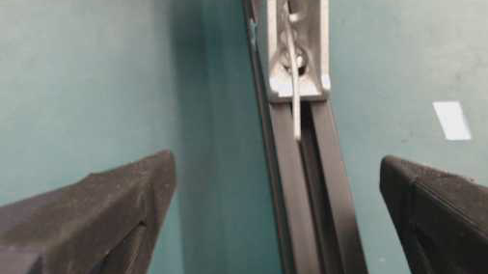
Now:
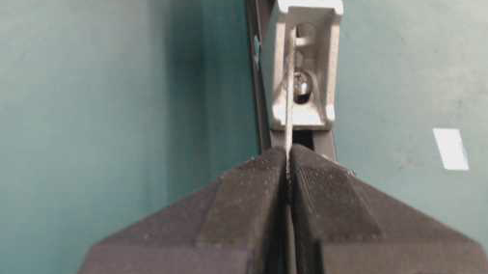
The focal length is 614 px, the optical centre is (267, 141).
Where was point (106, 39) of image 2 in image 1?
[112, 37]
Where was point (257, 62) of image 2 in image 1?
[254, 43]
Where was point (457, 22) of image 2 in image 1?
[451, 2]
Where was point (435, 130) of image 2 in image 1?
[435, 104]
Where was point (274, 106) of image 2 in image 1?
[270, 79]
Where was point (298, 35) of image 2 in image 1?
[291, 11]
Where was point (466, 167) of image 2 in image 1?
[468, 136]
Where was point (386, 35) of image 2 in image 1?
[381, 18]
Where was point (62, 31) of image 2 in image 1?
[70, 33]
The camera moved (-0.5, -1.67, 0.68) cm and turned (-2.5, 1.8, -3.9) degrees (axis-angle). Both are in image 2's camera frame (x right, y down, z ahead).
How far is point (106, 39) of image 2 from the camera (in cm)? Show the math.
Match in image 1: (112, 37)
Lens distortion: small
Without the rotation = (112, 37) rotated by (2.5, -1.8, 3.9) degrees = (98, -3)
Shift in y = -3 - 39 = -42 px
Pixels from centre = -3 - 141 = -144 px
Depth = (focal length * move down - pixels from centre * move ahead) / shift = (614 * (-1.67) - (-144) * 0.68) / (-42) = (-1025.38 - (-97.92)) / (-42) = -927.46 / (-42) = 22.1 cm
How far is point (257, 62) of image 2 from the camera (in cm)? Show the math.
Match in image 1: (254, 43)
Lens distortion: small
Without the rotation = (254, 43) rotated by (2.5, -1.8, 3.9) degrees = (242, 14)
Shift in y = 14 - 62 = -48 px
Pixels from centre = 14 - 141 = -127 px
Depth = (focal length * move down - pixels from centre * move ahead) / shift = (614 * (-1.67) - (-127) * 0.68) / (-48) = (-1025.38 - (-86.36)) / (-48) = -939.02 / (-48) = 19.6 cm
